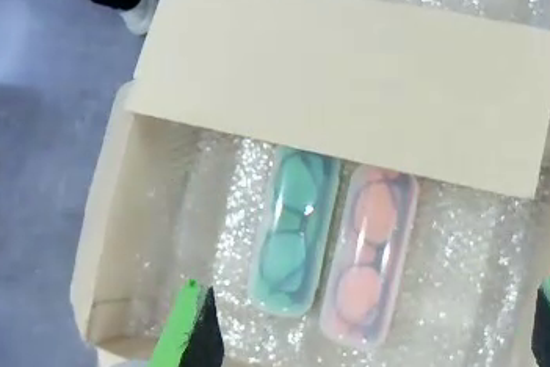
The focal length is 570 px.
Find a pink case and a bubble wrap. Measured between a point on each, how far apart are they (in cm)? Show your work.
Pink case: pixel (379, 206), depth ≈ 51.2 cm
Bubble wrap: pixel (474, 239), depth ≈ 49.1 cm
Gap across the image ≈ 8.7 cm
Depth gap = 51.2 − 49.1 = 2.1 cm
Straight-line distance = √(gap across the image² + depth gap²) = √(8.7² + 2.1²) = 8.9 cm
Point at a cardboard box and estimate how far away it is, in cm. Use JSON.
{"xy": [464, 124], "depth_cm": 40.8}
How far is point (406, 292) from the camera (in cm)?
49.5
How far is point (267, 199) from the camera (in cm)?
52.9
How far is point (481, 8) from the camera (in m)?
0.511
